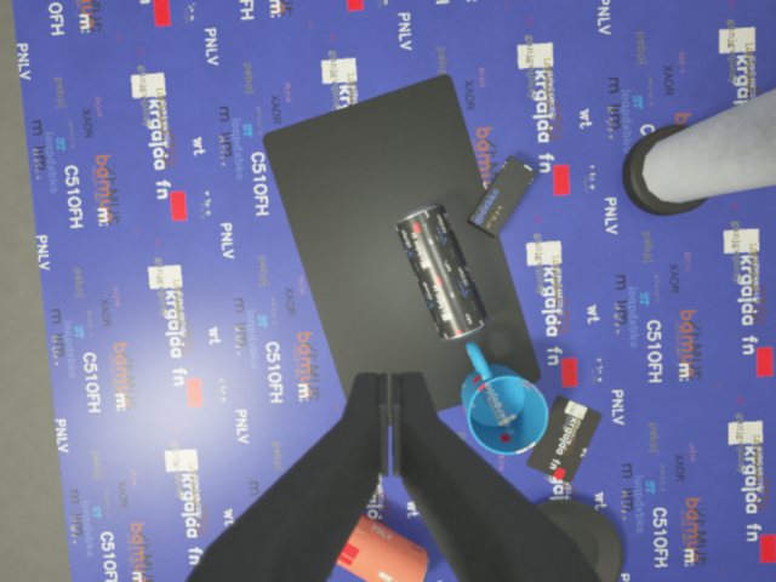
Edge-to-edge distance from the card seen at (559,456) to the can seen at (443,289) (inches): 4.6 inches
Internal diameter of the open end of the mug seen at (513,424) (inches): 2.8 inches
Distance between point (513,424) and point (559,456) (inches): 2.8 inches
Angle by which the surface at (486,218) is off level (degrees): 0°
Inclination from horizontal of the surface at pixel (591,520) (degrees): 24°
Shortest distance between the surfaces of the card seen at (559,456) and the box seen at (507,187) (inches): 7.3 inches
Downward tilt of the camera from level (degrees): 87°
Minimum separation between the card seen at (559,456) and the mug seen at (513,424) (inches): 1.2 inches
